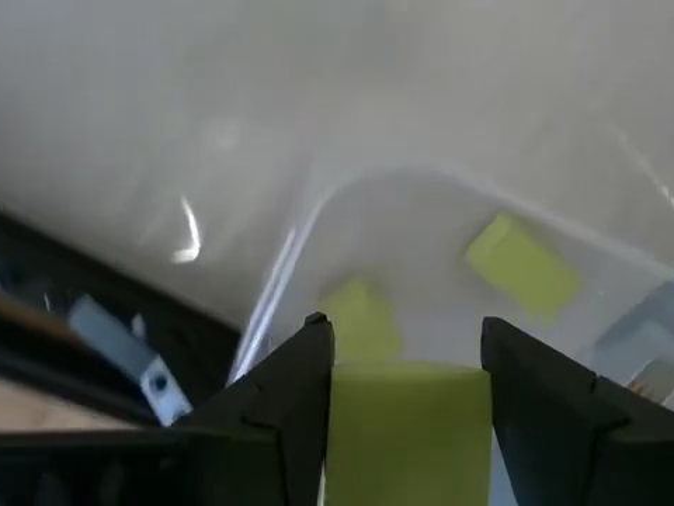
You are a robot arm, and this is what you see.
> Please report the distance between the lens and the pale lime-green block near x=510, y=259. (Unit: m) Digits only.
0.248
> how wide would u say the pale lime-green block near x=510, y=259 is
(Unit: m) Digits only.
0.033
